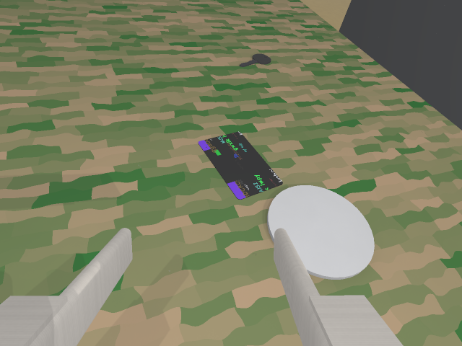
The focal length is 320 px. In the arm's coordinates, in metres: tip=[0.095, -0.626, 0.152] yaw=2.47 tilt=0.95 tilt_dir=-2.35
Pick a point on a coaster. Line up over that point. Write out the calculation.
Coaster: at (323, 231)
Spot straight below the gripper: (189, 317)
Offset right in the image ≈ 0.110 m
Offset up in the image ≈ 0.077 m
Image right, in the arm's axes = (cos(yaw), sin(yaw)) = (cos(2.47), sin(2.47)) = (-0.783, 0.622)
Image up, in the arm's axes = (-sin(yaw), cos(yaw)) = (-0.622, -0.783)
Move = offset right × image right + offset up × image up = 0.110 × (-0.783, 0.622) + 0.077 × (-0.622, -0.783) = (-0.134, 0.008) m
Goal = tip + move = (0.095, -0.626) + (-0.134, 0.008) = (-0.039, -0.618) m
Length of the move = √((-0.134)² + 0.008²) = 0.134 m
Already lined up (within 0.02 m)? 0.134 ≥ 0.02, so no
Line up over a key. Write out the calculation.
Key: at (257, 59)
Spot straight below the gripper: (189, 317)
Offset right in the image ≈ 0.072 m
Offset up in the image ≈ 0.385 m
Image right, in the arm's axes = (cos(yaw), sin(yaw)) = (cos(2.47), sin(2.47)) = (-0.783, 0.622)
Image up, in the arm's axes = (-sin(yaw), cos(yaw)) = (-0.622, -0.783)
Move = offset right × image right + offset up × image up = 0.072 × (-0.783, 0.622) + 0.385 × (-0.622, -0.783) = (-0.296, -0.257) m
Goal = tip + move = (0.095, -0.626) + (-0.296, -0.257) = (-0.201, -0.883) m
Length of the move = √((-0.296)² + (-0.257)²) = 0.392 m
Already lined up (within 0.02 m)? 0.392 ≥ 0.02, so no
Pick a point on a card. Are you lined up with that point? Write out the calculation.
Card: at (240, 165)
Spot straight below the gripper: (189, 317)
Offset right in the image ≈ 0.038 m
Offset up in the image ≈ 0.152 m
Image right, in the arm's axes = (cos(yaw), sin(yaw)) = (cos(2.47), sin(2.47)) = (-0.783, 0.622)
Image up, in the arm's axes = (-sin(yaw), cos(yaw)) = (-0.622, -0.783)
Move = offset right × image right + offset up × image up = 0.038 × (-0.783, 0.622) + 0.152 × (-0.622, -0.783) = (-0.124, -0.095) m
Goal = tip + move = (0.095, -0.626) + (-0.124, -0.095) = (-0.029, -0.721) m
Length of the move = √((-0.124)² + (-0.095)²) = 0.156 m
Lined up (within 0.02 m)? 0.156 ≥ 0.02, so no
